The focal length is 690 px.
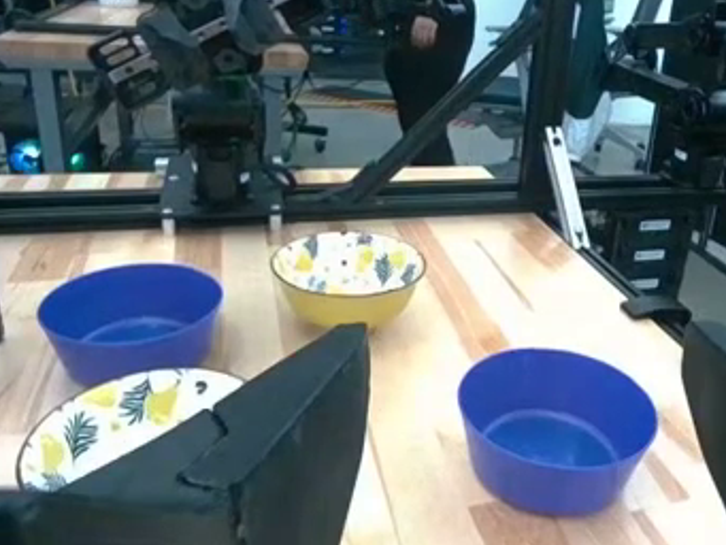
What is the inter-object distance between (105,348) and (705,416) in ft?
1.459

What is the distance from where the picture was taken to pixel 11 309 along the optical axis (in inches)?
24.48

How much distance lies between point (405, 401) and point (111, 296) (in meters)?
0.250

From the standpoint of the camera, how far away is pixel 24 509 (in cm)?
3.9

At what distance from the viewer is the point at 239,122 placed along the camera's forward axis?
2.361 feet

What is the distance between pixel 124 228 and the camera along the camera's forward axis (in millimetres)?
784

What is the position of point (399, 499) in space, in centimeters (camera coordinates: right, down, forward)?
(2.3, 13.3, 41.4)

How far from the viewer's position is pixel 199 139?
0.736 metres

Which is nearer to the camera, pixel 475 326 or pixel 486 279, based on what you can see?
pixel 475 326

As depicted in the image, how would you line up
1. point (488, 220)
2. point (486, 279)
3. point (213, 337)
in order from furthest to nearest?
1. point (488, 220)
2. point (486, 279)
3. point (213, 337)

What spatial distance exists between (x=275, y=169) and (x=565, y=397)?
49.0cm

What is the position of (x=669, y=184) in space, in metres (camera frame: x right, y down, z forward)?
(0.430, -0.124, 0.912)

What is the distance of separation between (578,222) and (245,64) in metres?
0.410

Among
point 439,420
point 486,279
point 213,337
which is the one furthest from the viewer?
point 486,279

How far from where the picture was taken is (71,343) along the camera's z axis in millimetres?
488

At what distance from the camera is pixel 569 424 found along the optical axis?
46.5 cm

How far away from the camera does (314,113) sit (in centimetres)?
365.6

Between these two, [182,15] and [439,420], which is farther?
[182,15]

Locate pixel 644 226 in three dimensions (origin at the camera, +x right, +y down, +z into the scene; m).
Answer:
(0.385, -0.062, 0.898)

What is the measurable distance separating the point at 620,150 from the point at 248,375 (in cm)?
317.2

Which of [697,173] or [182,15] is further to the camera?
[697,173]

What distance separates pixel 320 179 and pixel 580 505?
1.981ft

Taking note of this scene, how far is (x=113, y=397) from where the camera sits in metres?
0.416
